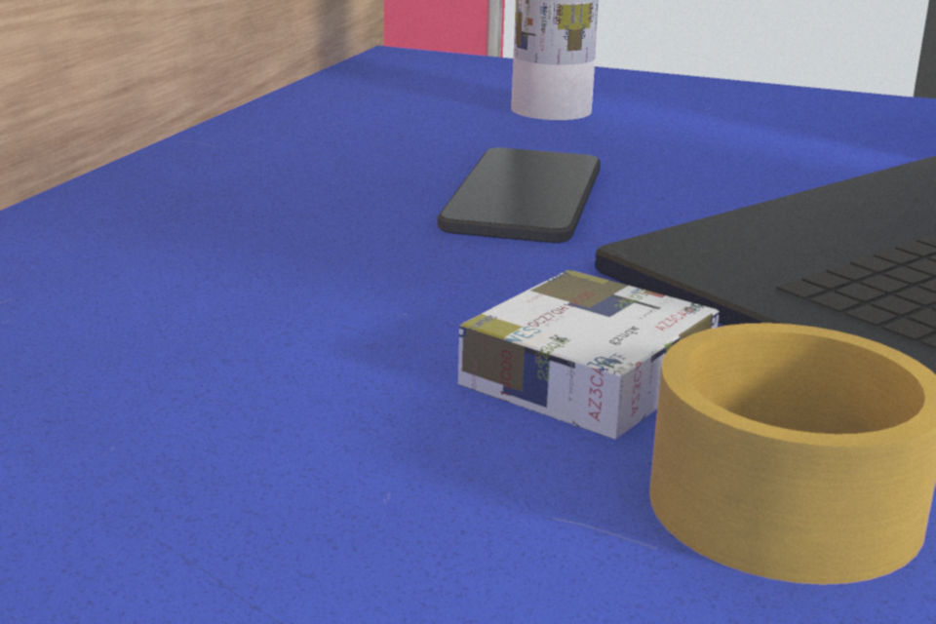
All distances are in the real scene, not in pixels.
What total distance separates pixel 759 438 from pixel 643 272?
23.6 centimetres

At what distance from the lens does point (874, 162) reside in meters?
0.835

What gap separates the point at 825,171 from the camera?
81.2 centimetres

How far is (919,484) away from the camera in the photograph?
0.387 m

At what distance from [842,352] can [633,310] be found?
0.099 metres

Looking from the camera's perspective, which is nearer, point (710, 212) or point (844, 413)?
point (844, 413)

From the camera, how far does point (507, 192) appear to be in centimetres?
72.4

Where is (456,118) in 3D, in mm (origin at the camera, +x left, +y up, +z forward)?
(8, 140, 913)

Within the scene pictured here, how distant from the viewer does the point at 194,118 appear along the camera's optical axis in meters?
0.874

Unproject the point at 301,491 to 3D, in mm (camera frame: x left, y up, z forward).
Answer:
(57, -61, 430)

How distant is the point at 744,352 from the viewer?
17.63 inches

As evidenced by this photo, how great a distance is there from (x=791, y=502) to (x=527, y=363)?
0.439 feet

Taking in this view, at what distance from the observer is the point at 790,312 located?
559 mm

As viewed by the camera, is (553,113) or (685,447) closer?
(685,447)

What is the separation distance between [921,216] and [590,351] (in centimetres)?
30.1

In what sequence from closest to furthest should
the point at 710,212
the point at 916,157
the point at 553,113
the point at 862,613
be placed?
the point at 862,613 < the point at 710,212 < the point at 916,157 < the point at 553,113

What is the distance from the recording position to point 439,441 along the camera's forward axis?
0.466 meters

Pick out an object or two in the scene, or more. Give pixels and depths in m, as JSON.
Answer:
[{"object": "box", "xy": [578, 350], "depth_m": 0.478}]
